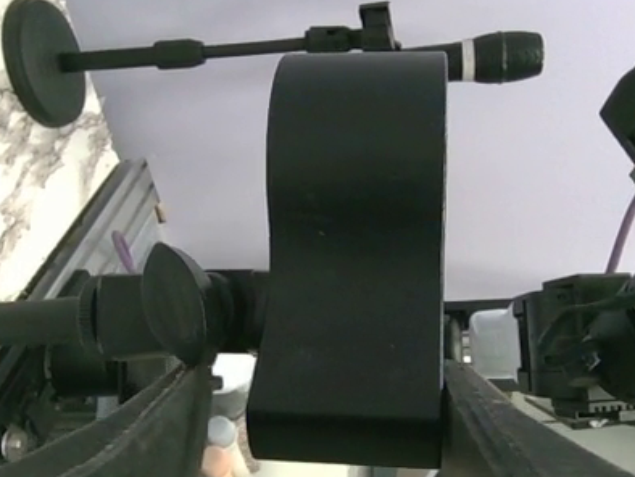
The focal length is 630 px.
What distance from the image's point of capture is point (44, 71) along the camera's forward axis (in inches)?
22.54

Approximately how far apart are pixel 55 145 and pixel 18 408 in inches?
9.60

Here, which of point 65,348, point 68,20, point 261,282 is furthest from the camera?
point 68,20

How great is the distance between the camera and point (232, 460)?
0.947 meters

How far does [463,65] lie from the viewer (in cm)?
56.6

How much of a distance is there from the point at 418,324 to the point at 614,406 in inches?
10.52

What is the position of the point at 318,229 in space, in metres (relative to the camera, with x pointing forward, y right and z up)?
(0.140, 0.000, 0.002)

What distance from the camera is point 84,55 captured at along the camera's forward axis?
0.593 m

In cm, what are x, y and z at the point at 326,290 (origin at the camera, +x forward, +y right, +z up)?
(13.7, 0.2, -1.2)

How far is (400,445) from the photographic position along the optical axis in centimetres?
12.4

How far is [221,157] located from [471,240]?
338 mm

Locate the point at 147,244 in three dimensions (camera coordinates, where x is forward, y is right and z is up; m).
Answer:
(0.789, -0.208, -0.008)

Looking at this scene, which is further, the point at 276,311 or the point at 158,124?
the point at 158,124

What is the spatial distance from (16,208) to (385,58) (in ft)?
1.561

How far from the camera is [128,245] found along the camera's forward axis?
740mm

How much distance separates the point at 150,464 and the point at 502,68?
529mm

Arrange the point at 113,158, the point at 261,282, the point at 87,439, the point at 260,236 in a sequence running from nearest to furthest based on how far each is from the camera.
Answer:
the point at 87,439 < the point at 261,282 < the point at 113,158 < the point at 260,236

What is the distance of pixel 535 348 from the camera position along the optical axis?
0.371 m

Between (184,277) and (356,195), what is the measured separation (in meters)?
0.042

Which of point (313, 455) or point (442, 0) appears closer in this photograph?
point (313, 455)

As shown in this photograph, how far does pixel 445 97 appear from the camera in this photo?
0.447 feet

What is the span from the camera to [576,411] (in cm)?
34.9

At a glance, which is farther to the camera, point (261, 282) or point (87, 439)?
point (261, 282)
